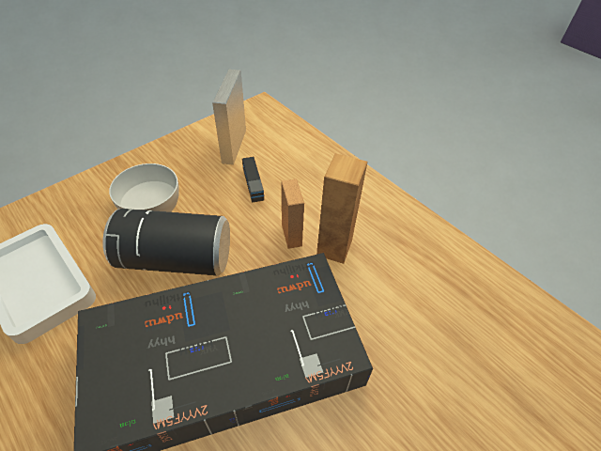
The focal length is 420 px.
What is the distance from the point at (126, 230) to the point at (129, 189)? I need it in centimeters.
14.2 cm
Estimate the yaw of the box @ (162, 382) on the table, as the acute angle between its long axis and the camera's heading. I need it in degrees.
71 degrees
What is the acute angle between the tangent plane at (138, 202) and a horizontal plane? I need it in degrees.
0 degrees
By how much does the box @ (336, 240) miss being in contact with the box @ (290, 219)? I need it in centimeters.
2.0 cm
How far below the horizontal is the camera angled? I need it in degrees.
50 degrees
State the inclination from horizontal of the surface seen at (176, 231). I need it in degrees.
17 degrees
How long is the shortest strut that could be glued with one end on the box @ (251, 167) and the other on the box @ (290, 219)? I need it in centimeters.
4.8 cm
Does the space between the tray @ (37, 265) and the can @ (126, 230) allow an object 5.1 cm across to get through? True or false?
false
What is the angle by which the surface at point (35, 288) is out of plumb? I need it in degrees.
90 degrees
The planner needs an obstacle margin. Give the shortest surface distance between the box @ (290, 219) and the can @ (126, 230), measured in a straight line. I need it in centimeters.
6.4 cm
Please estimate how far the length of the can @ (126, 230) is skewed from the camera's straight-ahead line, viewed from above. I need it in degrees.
88 degrees
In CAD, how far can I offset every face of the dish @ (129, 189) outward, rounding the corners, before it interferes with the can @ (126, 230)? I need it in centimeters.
1.3 cm
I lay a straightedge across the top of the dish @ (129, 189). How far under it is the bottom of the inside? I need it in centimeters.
2.7 cm
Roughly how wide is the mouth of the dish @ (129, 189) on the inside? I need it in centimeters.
8.0 cm
